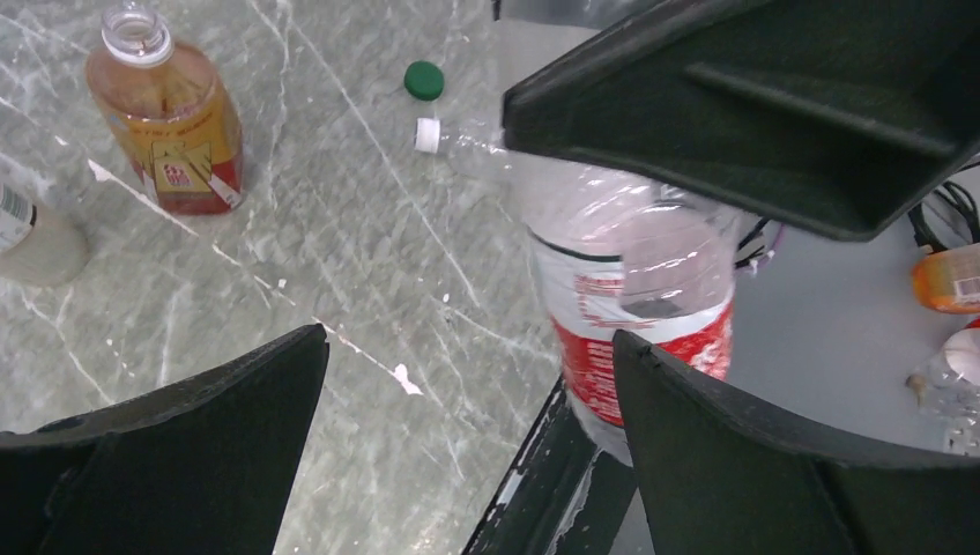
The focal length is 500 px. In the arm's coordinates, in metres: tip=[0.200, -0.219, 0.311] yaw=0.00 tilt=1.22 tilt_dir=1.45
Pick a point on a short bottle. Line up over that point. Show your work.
Short bottle: at (161, 97)
Spot straight below the gripper: (366, 403)
Gap right in the picture ≈ -0.145 m
Gap up in the picture ≈ 0.154 m
Picture right, in the arm's axes = (cos(yaw), sin(yaw)) = (cos(0.00), sin(0.00)) = (1.000, 0.000)
Picture up, in the arm's axes = (-sin(yaw), cos(yaw)) = (0.000, 1.000)
Move = gap right · picture right + gap up · picture up = -0.145 · (1.000, 0.000) + 0.154 · (0.000, 1.000) = (-0.145, 0.154) m
New position = tip + move = (0.200, -0.219) + (-0.145, 0.154) = (0.055, -0.065) m
Length of the move = √((-0.145)² + 0.154²) = 0.212 m
Lined up already (within 0.02 m)? 0.212 ≥ 0.02, so no
